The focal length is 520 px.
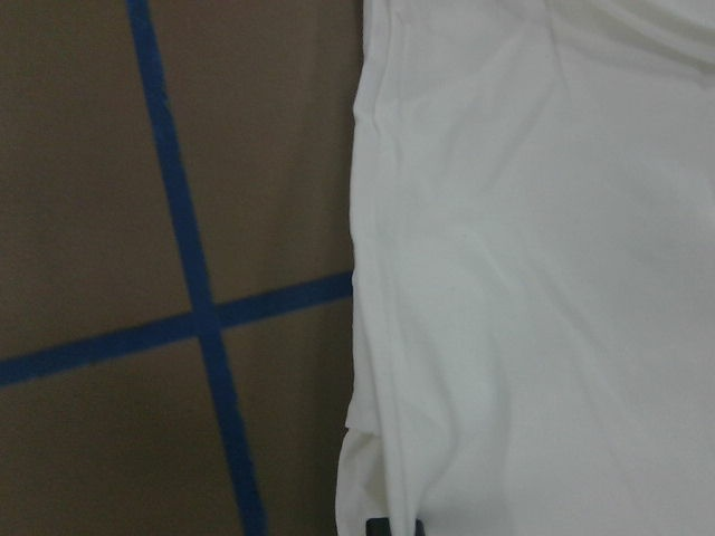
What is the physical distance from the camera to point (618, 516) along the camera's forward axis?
7.42 inches

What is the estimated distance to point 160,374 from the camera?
0.699ft

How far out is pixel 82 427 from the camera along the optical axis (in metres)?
0.21

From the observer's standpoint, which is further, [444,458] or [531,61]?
[531,61]

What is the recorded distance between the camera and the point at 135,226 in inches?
8.84

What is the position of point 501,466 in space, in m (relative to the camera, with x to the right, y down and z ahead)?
(0.051, 0.070, 0.187)

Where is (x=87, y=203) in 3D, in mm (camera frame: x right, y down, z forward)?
(-118, -30, 228)

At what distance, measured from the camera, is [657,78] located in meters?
0.23

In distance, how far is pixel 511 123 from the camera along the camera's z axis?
0.23 meters

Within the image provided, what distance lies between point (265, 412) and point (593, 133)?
0.18 m

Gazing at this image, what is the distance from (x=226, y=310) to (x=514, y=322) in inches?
4.62

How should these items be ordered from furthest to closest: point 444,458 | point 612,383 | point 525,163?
point 525,163 > point 612,383 > point 444,458

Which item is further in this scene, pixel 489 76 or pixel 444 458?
pixel 489 76

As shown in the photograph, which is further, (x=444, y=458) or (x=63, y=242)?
(x=63, y=242)

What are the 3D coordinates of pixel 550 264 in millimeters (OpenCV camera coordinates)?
(79, -3, 215)

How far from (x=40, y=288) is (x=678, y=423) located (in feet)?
0.87

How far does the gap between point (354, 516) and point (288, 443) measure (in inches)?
1.75

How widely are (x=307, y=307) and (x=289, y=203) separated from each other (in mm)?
46

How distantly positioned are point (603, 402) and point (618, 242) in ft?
0.22

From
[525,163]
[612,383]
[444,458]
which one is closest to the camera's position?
[444,458]

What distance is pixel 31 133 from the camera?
0.24 m

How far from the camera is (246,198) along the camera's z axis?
0.741 feet

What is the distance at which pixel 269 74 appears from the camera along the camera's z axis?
0.781ft
